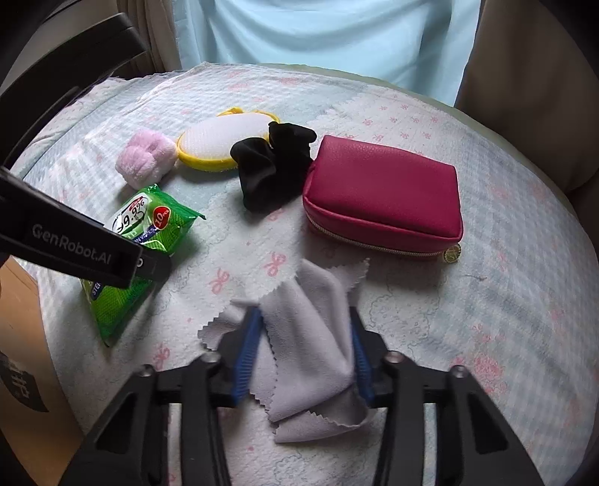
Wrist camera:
The grey microfibre cloth near 310,336 sits 9.5 centimetres from the camera.
The magenta zip pouch near 386,194 sits 11.5 centimetres from the camera.
The point at 252,313 sits 10.8 centimetres from the camera.
The point at 115,314 sits 10.4 centimetres from the camera.
The point at 263,403 sits 9.2 centimetres from the camera.
The point at 476,283 sits 12.2 centimetres from the camera.
